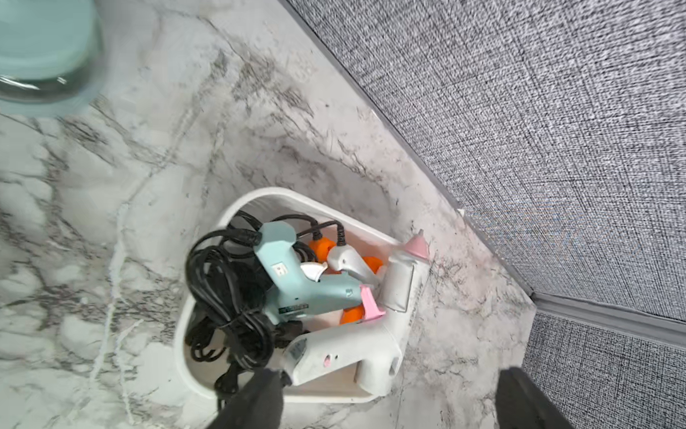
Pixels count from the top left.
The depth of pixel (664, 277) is 47.5 centimeters.
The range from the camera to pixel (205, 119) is 31.7 centimeters.
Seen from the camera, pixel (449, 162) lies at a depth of 48.5 centimeters.
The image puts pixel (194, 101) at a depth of 31.1 centimeters.
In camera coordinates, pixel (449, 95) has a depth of 38.6 centimeters.
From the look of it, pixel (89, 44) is 19.5 centimeters from the camera.
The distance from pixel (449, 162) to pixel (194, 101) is 34.3 centimeters.
